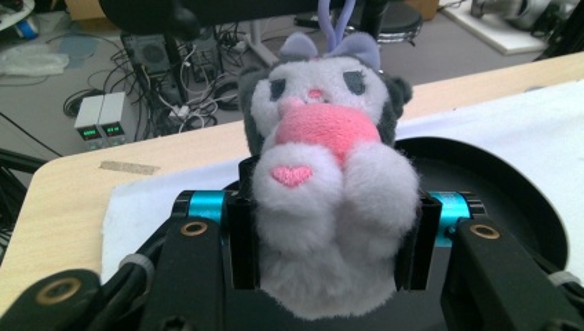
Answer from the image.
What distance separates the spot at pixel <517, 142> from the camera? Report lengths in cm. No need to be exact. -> The spot at pixel <517, 142> sits about 33 cm away.
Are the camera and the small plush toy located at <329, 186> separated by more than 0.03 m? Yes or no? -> yes
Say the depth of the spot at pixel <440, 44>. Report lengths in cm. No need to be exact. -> The camera is 190 cm from the spot at pixel <440, 44>.
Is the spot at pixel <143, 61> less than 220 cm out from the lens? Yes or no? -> yes
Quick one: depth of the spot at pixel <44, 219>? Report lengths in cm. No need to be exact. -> 29 cm from the camera.
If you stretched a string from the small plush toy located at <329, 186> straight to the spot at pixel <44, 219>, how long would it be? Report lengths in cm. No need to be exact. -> Roughly 33 cm.
